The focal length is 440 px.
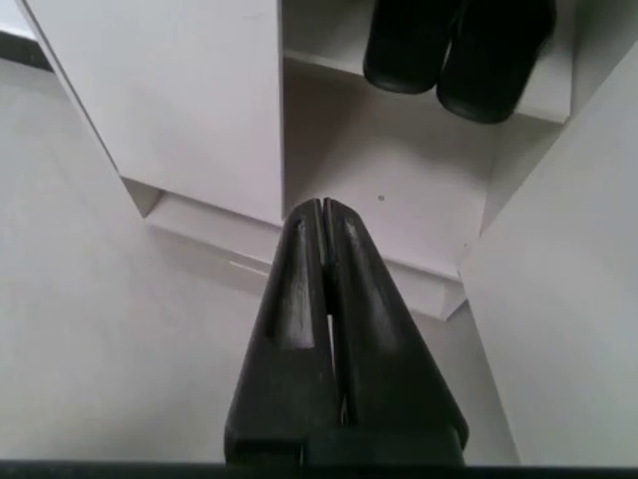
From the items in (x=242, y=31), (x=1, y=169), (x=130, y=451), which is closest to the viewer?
(x=242, y=31)

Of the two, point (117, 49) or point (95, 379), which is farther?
point (95, 379)

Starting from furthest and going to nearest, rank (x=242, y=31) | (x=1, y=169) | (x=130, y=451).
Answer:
(x=1, y=169) → (x=130, y=451) → (x=242, y=31)

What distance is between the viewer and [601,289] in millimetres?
380

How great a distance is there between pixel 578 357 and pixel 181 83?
1.656 ft

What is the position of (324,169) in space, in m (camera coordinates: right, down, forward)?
(0.009, -0.123, 0.767)

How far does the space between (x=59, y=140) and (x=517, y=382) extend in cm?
103.8

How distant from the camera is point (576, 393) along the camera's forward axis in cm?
42.1

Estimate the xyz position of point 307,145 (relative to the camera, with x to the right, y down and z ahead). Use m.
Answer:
(-0.022, -0.169, 0.780)

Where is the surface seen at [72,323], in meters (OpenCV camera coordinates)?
(-0.455, 0.156, 0.768)

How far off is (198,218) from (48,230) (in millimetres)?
321

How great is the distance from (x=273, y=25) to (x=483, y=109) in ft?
0.776

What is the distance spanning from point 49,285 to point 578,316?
853 millimetres

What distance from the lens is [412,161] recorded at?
781 millimetres

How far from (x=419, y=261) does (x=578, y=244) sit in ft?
0.970

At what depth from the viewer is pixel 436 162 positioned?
0.779 metres

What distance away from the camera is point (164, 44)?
454 millimetres

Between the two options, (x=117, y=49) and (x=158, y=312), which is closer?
(x=117, y=49)

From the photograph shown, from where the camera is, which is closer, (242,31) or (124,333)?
(242,31)

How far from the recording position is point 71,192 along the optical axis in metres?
0.909

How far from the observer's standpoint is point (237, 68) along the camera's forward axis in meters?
0.454

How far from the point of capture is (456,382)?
759 mm

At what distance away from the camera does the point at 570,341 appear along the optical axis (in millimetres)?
422
